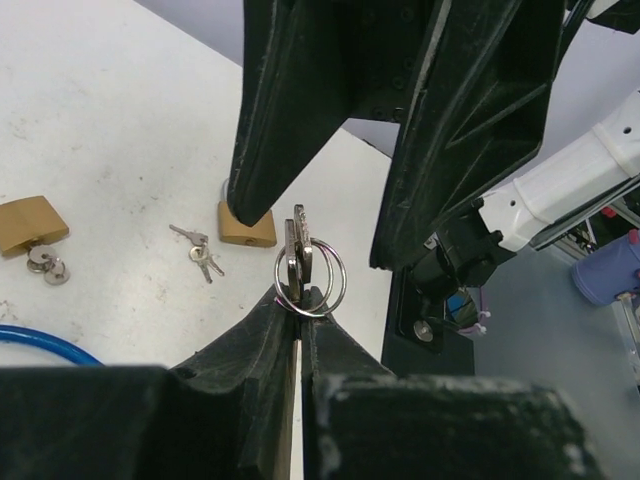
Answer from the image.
- Calculate the distance from pixel <564, 361> to pixel <414, 155>. (Unit: millimetres) A rough figure will do.
- 707 mm
- I'd like the distance from the camera to pixel <352, 57>. (Unit: millimetres) A rough figure will do.
- 167 mm
- I want to know how far pixel <619, 291> is from the camera. (Unit: millimetres) A rough figure will do.
- 786 mm
- Looking at this photo, is pixel <414, 155> or pixel <57, 93> farther from where the picture was taken?
- Pixel <57, 93>
- nearer the camera? pixel <590, 172> or pixel <283, 145>
- Pixel <283, 145>
- Find the distance between pixel <564, 361> and the camera. (Unit: millimetres) A rough figure will do.
- 684 mm
